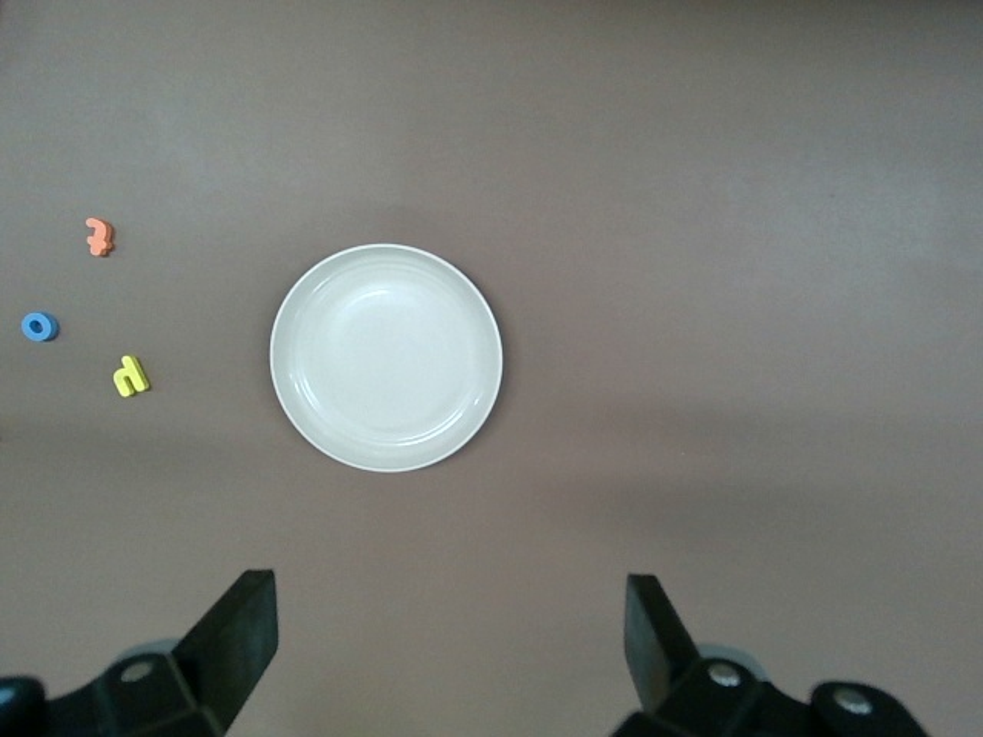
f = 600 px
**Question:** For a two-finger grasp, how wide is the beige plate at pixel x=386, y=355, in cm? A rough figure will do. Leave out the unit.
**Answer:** 20

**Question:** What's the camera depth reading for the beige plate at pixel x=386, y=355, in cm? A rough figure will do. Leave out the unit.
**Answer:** 53

